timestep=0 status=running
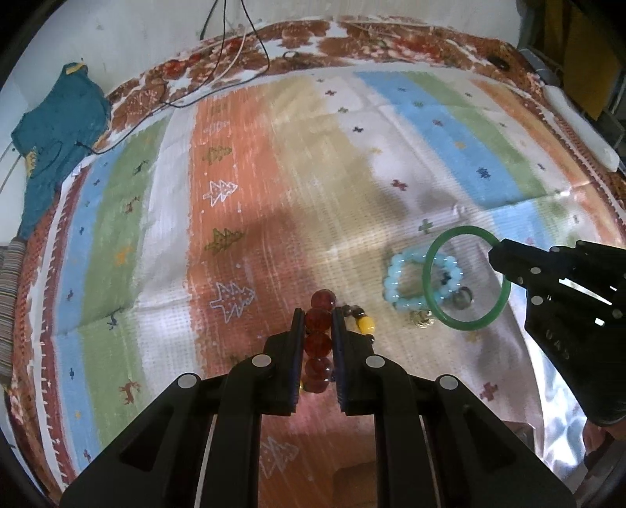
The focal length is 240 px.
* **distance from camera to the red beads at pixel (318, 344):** 114 mm
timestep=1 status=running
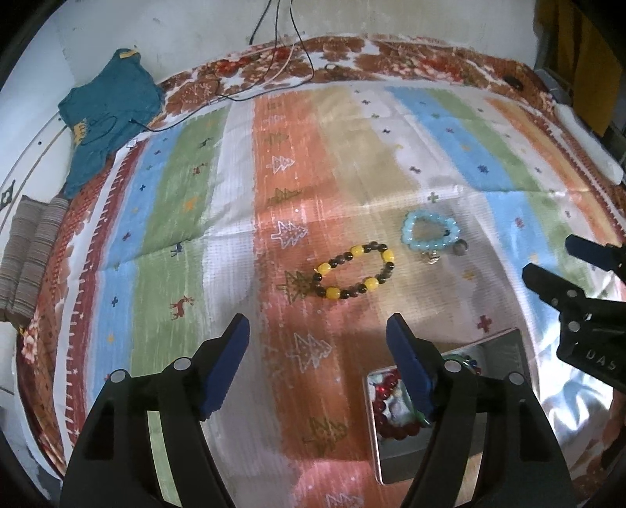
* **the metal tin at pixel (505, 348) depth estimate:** 152 mm
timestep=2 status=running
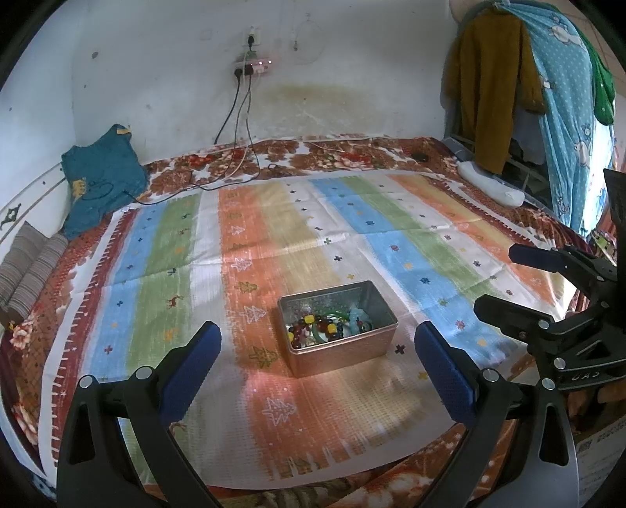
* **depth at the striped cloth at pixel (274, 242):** 520 mm
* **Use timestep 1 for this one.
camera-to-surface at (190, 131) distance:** 424 mm
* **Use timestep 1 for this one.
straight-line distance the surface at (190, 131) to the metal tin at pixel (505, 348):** 633 mm
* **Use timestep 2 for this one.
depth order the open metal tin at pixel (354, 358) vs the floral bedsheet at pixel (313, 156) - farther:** The floral bedsheet
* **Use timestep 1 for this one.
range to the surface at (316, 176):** 319 mm
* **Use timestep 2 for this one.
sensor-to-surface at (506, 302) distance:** 104 mm
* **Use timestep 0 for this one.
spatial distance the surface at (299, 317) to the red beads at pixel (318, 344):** 17 mm
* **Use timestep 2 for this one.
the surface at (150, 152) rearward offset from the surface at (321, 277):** 421 mm
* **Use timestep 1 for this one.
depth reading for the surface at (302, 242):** 270 mm
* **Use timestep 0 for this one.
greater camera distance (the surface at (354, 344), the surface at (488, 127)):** The surface at (488, 127)
